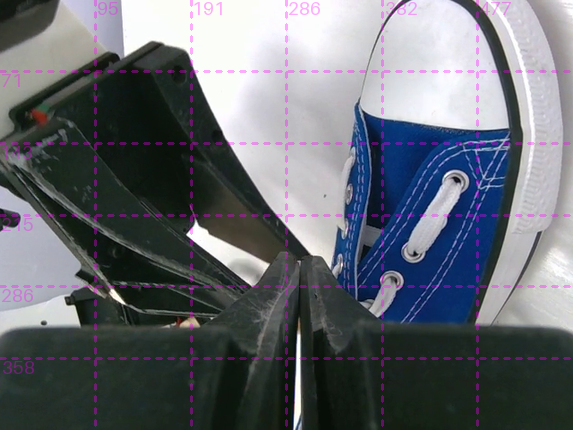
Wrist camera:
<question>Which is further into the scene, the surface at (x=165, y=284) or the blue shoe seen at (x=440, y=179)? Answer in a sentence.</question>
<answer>Checking the surface at (x=165, y=284) against the blue shoe seen at (x=440, y=179), the farther from the camera turns out to be the surface at (x=165, y=284).</answer>
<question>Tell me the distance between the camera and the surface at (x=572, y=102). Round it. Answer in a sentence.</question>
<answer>In camera coordinates, the surface at (x=572, y=102) has a depth of 14 centimeters.</answer>
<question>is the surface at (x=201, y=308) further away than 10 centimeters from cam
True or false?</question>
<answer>true</answer>
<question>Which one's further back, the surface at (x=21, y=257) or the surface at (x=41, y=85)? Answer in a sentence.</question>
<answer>Out of the surface at (x=21, y=257) and the surface at (x=41, y=85), the one further from the camera is the surface at (x=21, y=257).</answer>
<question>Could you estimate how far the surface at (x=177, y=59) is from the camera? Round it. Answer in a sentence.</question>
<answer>The surface at (x=177, y=59) lies at roughly 16 centimeters from the camera.</answer>
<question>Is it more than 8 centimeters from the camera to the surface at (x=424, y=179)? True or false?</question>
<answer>true</answer>
